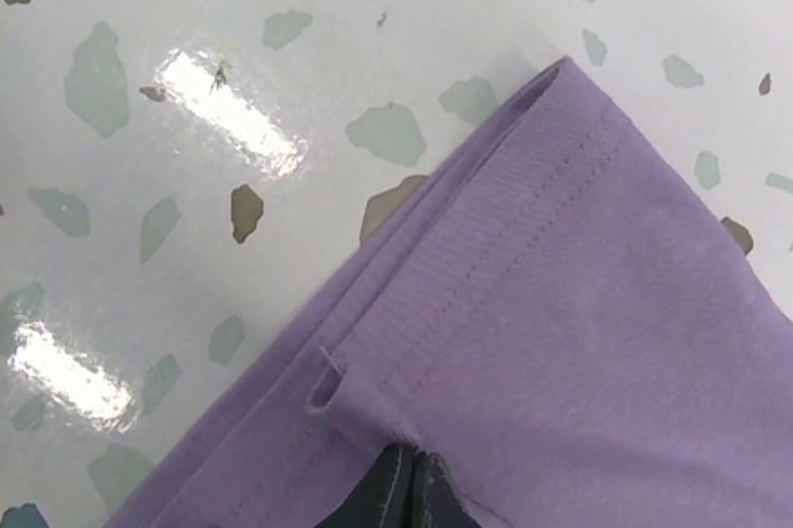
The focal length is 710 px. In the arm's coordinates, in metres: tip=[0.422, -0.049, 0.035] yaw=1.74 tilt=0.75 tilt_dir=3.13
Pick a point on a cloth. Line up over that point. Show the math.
Cloth: at (555, 326)
Spot straight below the gripper: (403, 445)
Gap right in the picture ≈ 0.036 m
Gap up in the picture ≈ 0.028 m
Picture right, in the arm's axes = (cos(yaw), sin(yaw)) = (cos(1.74), sin(1.74)) = (-0.168, 0.986)
Picture up, in the arm's axes = (-sin(yaw), cos(yaw)) = (-0.986, -0.168)
Move = gap right * picture right + gap up * picture up = 0.036 * (-0.168, 0.986) + 0.028 * (-0.986, -0.168) = (-0.034, 0.031) m
New position = tip + move = (0.422, -0.049) + (-0.034, 0.031) = (0.388, -0.018) m
Length of the move = sqrt((-0.034)^2 + 0.031^2) = 0.046 m
Lined up to begin with (within 0.02 m)? 0.046 >= 0.02, so no
